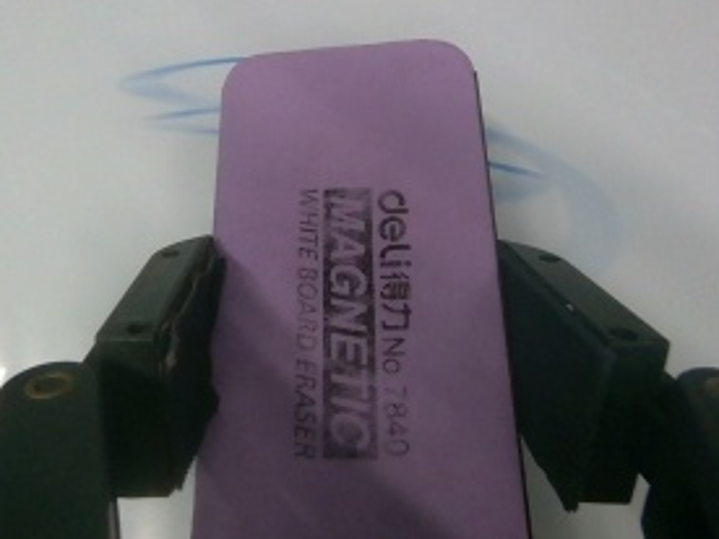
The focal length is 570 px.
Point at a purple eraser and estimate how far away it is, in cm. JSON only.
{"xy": [360, 472], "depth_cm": 7.7}
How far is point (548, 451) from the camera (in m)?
0.075
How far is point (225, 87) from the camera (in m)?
0.100
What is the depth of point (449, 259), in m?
0.085
